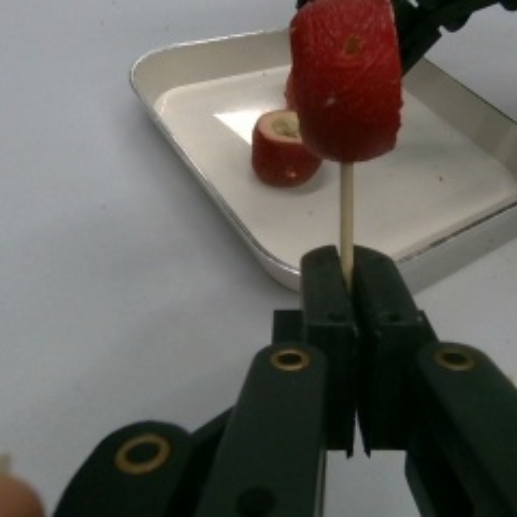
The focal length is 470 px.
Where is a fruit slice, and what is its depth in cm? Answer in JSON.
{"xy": [285, 162], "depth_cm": 17.5}
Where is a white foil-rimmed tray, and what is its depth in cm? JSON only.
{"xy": [466, 171], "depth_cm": 21.5}
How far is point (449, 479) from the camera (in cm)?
6.2
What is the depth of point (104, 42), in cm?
24.4
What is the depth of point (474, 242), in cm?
18.9
